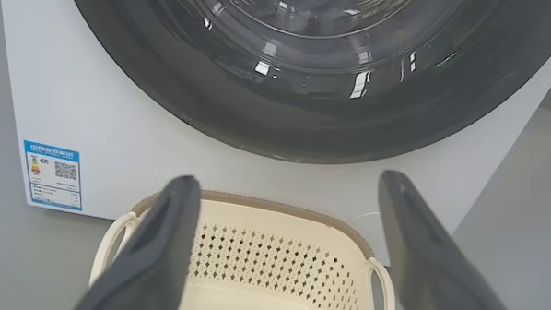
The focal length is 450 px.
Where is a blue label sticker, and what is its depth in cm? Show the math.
Position in the image: (54, 163)
Endpoints: (27, 176), (80, 174)
Size in the image = sqrt((80 - 27)^2 + (176 - 174)^2) = 53 px
Actual size ≈ 6.7 cm
Depth = focal length * actual size / size in the image = 450 * 6.7 / 53 = 56.9 cm
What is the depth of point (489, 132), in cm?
51.5
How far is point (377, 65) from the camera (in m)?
0.459
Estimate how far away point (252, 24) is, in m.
0.467
